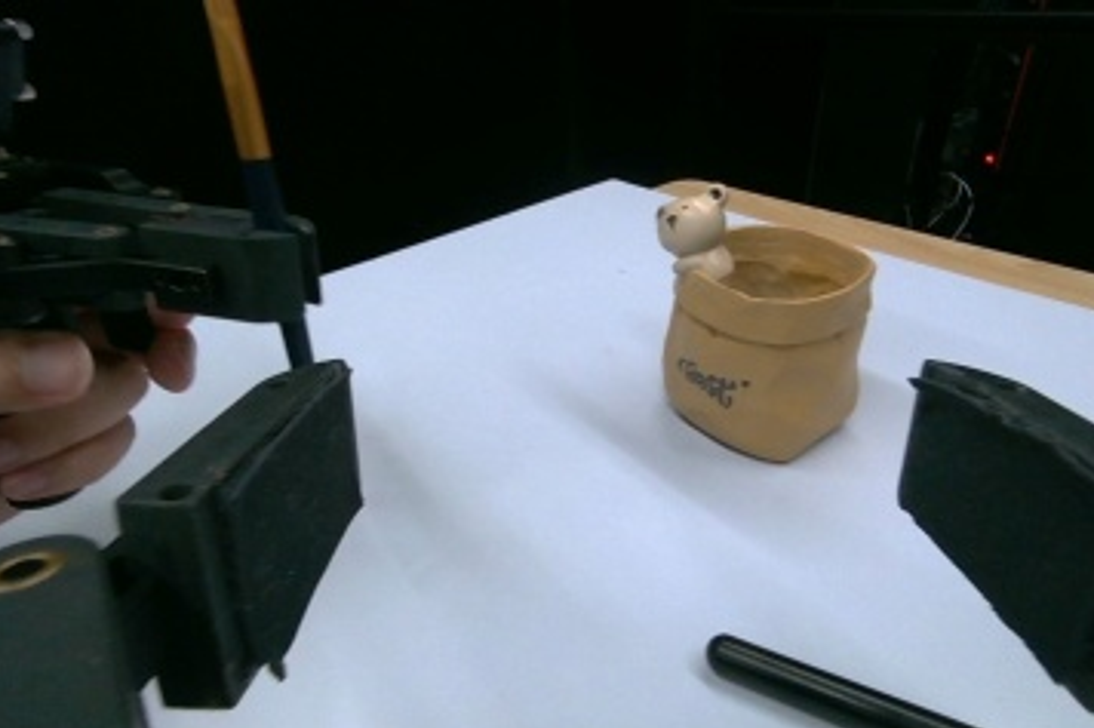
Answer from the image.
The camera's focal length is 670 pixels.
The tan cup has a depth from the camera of 247 mm.
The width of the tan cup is 77 mm.
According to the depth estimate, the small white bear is 261 mm from the camera.
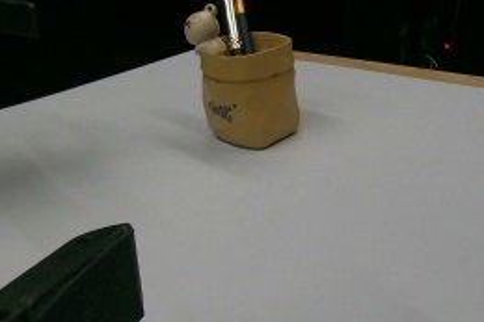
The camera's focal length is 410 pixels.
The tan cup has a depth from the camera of 315 mm.
